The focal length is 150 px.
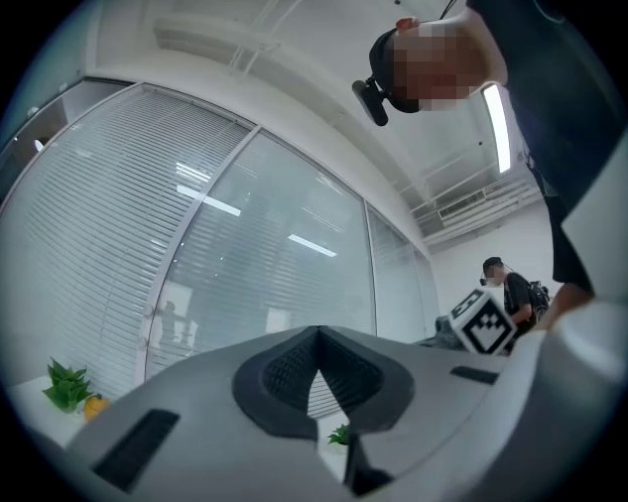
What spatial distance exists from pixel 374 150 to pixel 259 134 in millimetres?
1893

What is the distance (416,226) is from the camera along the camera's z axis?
8.629ft

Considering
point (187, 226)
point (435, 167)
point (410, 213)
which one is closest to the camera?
point (187, 226)

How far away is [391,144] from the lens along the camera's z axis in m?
1.75

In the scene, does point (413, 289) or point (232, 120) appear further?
point (413, 289)

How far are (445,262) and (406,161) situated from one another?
2.07 meters

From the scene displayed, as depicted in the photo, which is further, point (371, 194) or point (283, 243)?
point (371, 194)

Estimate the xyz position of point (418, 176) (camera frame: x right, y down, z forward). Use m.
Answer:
(1.772, -1.276, 2.084)

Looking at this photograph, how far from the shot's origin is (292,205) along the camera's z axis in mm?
817

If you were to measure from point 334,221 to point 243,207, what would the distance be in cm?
60.1

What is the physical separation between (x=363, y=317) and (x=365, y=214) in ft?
3.01

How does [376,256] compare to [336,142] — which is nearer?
[376,256]

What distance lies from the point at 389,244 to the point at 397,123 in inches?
67.34

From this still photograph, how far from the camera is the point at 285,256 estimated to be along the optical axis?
67.8cm

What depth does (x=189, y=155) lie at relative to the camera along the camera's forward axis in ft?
1.72

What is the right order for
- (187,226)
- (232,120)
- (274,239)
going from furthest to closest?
(232,120), (274,239), (187,226)

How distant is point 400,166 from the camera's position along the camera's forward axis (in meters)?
2.01

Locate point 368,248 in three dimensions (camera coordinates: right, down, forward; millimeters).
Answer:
(439, -20, 1162)

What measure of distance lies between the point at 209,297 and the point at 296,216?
567 mm

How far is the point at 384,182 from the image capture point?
2220 mm

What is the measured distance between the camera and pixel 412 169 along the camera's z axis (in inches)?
79.01

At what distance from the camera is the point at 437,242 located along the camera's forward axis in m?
2.49

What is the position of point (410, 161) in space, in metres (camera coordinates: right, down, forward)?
(1.515, -1.417, 1.906)
